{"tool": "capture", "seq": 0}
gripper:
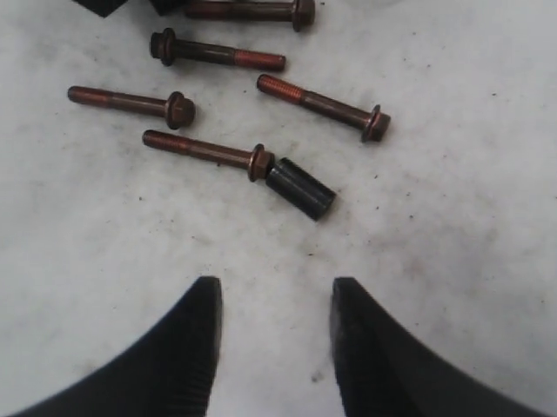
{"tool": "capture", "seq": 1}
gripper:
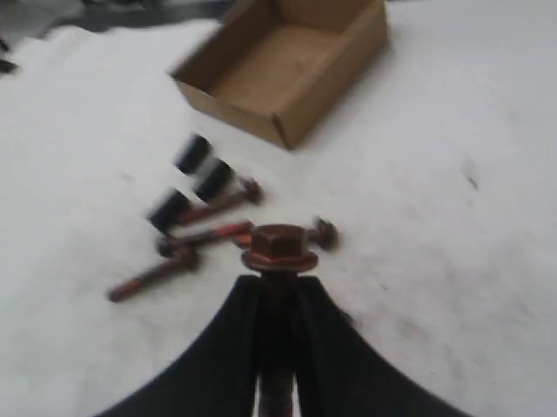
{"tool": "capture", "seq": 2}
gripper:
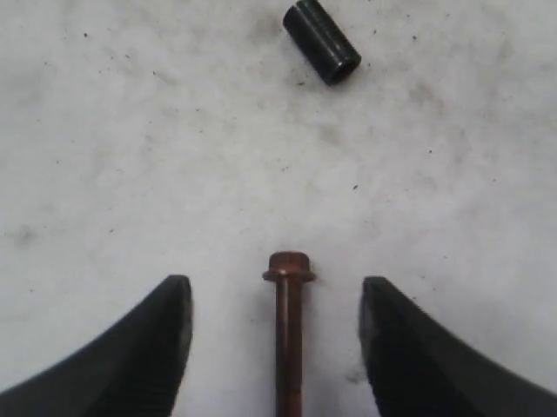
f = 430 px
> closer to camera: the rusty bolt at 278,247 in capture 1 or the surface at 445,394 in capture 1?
the rusty bolt at 278,247 in capture 1
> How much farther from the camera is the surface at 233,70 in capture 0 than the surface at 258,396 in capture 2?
79 mm
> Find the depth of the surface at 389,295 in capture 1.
260 mm
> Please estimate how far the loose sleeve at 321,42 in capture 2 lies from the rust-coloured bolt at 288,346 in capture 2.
122 mm
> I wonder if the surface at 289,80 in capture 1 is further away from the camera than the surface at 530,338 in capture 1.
yes
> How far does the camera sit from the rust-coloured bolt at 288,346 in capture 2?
157 mm
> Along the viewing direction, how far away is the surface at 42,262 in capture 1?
385 mm
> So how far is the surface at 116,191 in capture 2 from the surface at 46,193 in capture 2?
30 mm
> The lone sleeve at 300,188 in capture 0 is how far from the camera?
216 mm
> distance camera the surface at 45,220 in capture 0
242 mm
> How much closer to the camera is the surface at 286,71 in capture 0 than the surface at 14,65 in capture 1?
471 mm
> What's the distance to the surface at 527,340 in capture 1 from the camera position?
222 mm
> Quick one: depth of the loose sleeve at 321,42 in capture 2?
176 mm
